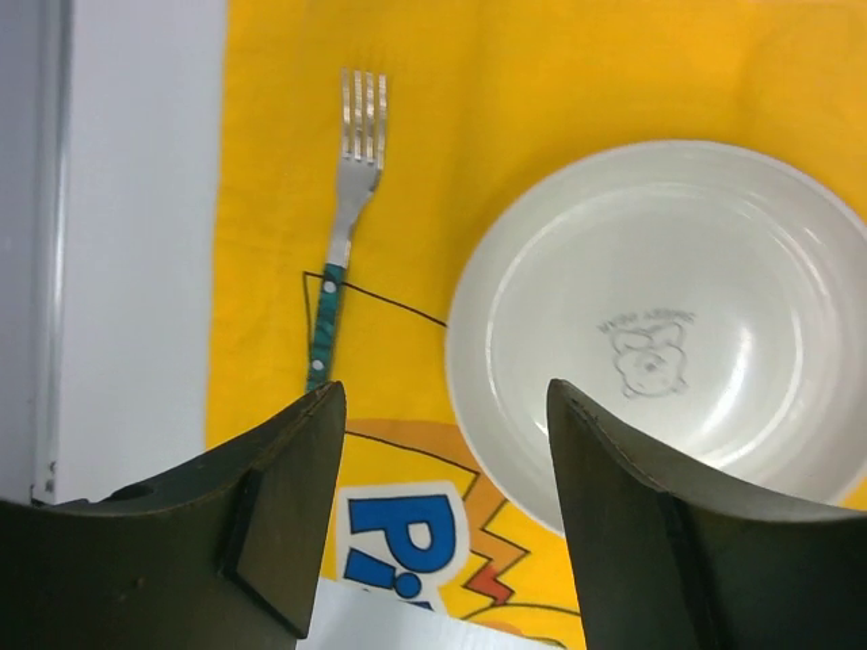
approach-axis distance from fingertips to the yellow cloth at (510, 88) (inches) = 6.9
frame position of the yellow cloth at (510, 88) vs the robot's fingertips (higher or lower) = higher
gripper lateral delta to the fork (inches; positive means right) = -1.6
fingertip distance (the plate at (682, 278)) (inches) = 6.3
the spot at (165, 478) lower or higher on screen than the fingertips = lower
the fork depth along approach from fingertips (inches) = 7.4
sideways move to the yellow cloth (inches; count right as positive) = +1.2
